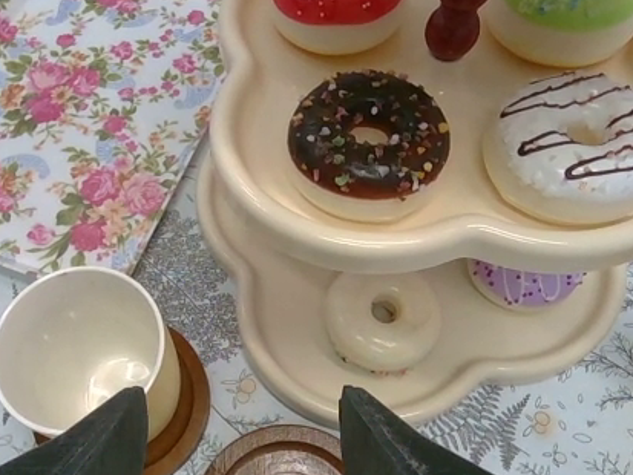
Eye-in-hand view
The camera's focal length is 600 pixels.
Prompt: In the camera view, which side of the pale donut at (x=371, y=343), left or right, faces away from the gripper?
Response: Right

Prompt: Suppose the pale donut at (x=371, y=343) stays put and the gripper edges left from the camera's view. Does the gap between them shrink?
Response: No

